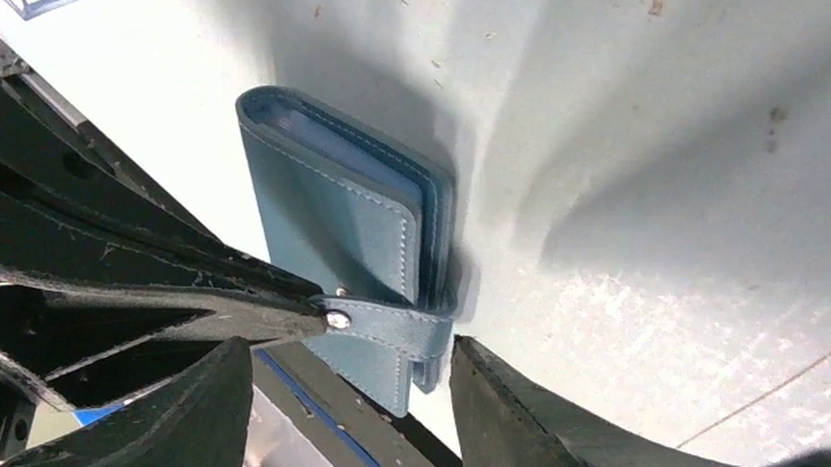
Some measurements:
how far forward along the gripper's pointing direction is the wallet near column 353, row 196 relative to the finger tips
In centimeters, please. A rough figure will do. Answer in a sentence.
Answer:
Measured along the approach axis, the fingertips are short of the wallet by 3cm.
